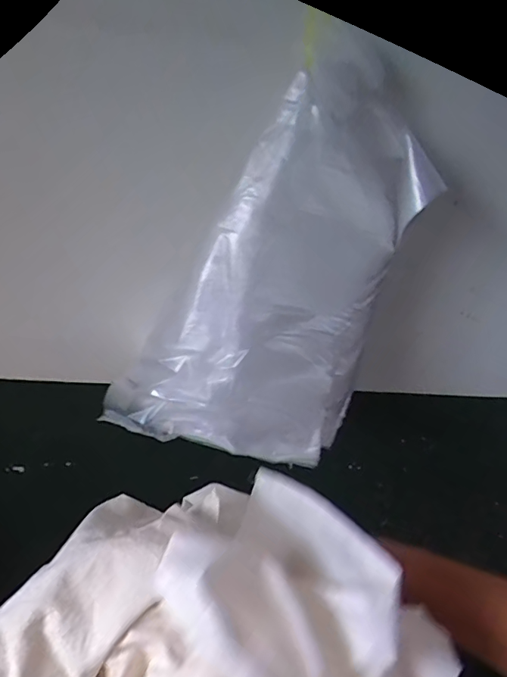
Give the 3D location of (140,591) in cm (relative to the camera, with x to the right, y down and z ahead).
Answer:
(-9.0, 20.0, 37.7)

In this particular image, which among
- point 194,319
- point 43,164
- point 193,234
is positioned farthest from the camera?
point 43,164

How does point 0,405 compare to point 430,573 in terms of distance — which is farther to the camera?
point 0,405

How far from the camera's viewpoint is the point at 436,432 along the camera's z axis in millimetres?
788

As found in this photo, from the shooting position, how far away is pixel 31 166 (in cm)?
71.1

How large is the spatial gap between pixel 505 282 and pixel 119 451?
2.085 ft

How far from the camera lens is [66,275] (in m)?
0.770

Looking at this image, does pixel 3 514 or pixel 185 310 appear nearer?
pixel 185 310

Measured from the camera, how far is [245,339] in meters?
0.506

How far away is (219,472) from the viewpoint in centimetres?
83.6

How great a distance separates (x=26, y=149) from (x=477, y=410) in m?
0.795

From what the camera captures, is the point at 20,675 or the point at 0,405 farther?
the point at 0,405

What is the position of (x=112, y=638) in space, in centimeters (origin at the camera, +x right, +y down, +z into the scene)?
(-11.0, 23.4, 37.2)

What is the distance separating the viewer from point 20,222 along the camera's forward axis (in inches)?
29.78

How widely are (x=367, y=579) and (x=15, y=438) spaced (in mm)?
669

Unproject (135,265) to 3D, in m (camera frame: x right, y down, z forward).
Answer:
(-0.178, -0.110, 0.715)

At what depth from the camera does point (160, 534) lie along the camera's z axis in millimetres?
410

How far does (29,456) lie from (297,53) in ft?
2.369

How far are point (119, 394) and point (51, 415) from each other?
260 millimetres

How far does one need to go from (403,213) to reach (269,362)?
232mm

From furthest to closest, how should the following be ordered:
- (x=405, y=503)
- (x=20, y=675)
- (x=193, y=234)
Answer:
(x=405, y=503) → (x=193, y=234) → (x=20, y=675)

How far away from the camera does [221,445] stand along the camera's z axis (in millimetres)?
554

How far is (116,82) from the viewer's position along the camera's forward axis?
60.6 cm
